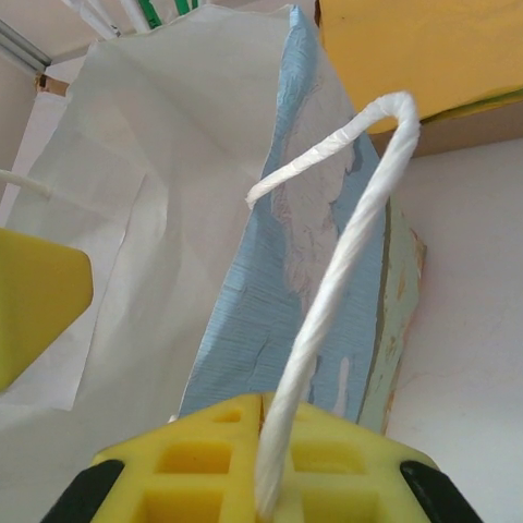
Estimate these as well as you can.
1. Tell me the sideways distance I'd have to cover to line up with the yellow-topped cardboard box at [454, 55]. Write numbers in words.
right: fifteen centimetres
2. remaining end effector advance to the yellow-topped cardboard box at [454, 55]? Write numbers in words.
thirty-one centimetres
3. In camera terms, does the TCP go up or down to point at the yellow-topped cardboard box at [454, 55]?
up
